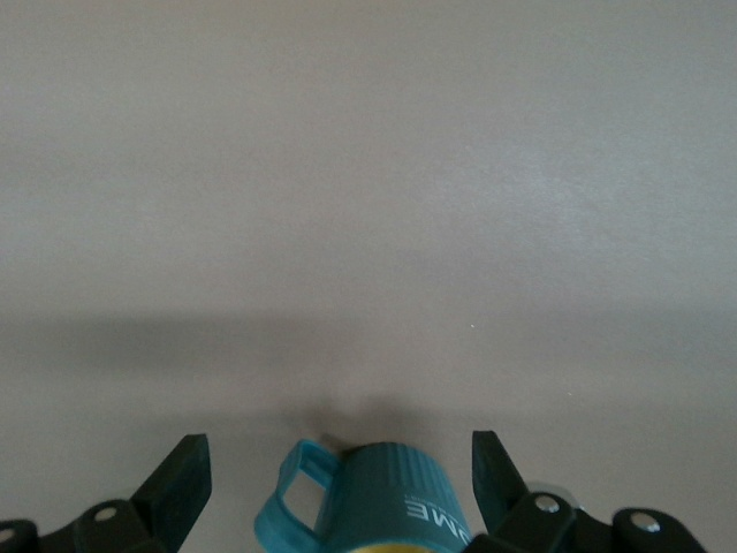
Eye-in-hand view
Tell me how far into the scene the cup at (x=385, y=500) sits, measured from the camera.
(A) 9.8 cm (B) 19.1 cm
(B) 19.1 cm
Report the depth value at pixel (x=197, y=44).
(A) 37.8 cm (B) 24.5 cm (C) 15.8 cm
(B) 24.5 cm
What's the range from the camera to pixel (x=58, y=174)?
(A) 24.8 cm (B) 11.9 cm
(A) 24.8 cm
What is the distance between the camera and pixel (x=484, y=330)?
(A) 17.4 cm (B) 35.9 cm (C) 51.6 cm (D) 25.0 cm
(D) 25.0 cm
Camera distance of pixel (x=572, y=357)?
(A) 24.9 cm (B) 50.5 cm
(A) 24.9 cm
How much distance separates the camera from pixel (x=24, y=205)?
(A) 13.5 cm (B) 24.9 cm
(B) 24.9 cm
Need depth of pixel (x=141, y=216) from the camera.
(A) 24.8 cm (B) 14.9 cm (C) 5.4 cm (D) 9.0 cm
(A) 24.8 cm
